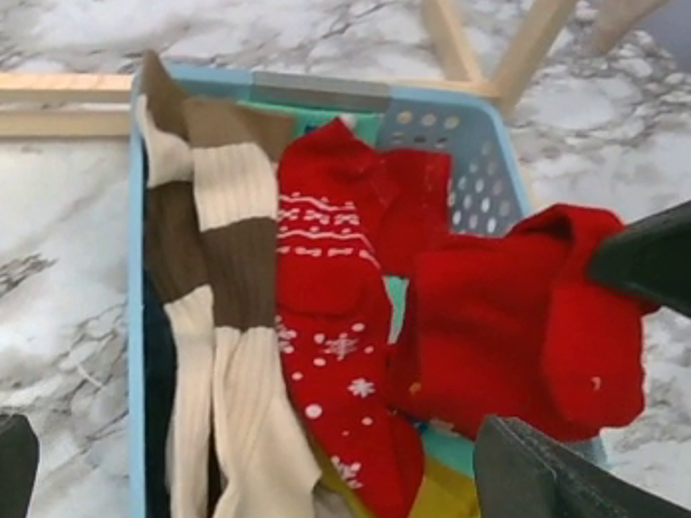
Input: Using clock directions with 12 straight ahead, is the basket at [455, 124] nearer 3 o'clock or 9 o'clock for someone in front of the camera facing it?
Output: 9 o'clock
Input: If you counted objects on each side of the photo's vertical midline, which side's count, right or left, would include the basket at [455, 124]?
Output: right
